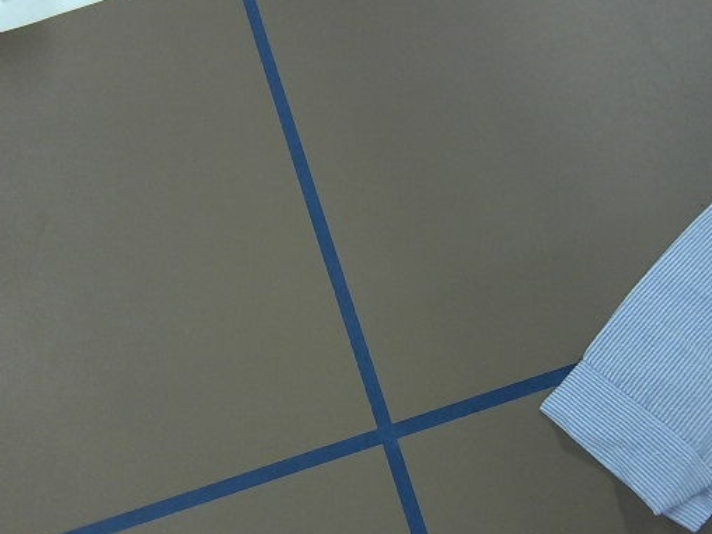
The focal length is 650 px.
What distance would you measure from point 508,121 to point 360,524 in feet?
0.985

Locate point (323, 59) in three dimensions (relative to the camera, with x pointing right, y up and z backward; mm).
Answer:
(-25, 160, -509)

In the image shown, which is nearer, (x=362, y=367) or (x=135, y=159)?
(x=362, y=367)

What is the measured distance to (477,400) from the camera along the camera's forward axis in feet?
1.389

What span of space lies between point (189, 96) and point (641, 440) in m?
0.405

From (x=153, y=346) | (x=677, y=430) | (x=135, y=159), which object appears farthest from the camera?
(x=135, y=159)

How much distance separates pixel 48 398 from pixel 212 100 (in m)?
0.247

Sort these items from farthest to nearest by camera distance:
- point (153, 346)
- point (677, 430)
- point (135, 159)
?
point (135, 159) > point (153, 346) > point (677, 430)

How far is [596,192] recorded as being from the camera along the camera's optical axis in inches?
18.06

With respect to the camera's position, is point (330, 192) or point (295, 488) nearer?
point (295, 488)

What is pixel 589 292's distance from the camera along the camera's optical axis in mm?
439

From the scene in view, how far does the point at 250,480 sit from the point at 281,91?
28.5 centimetres

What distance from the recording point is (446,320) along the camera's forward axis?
1.446ft

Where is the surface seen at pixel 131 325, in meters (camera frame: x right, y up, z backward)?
(-0.157, -0.041, -0.458)

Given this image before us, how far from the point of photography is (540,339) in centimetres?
43.2

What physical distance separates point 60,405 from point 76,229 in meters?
0.128

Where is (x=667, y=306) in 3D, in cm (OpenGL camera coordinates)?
(20.8, -2.6, -43.0)

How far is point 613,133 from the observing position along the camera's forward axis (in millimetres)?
471

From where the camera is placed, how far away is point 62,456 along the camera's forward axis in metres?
0.435

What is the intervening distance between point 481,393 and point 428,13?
29.6 centimetres

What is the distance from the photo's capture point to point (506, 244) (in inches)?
17.83

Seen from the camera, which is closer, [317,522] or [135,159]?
[317,522]

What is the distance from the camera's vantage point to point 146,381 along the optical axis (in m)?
0.445
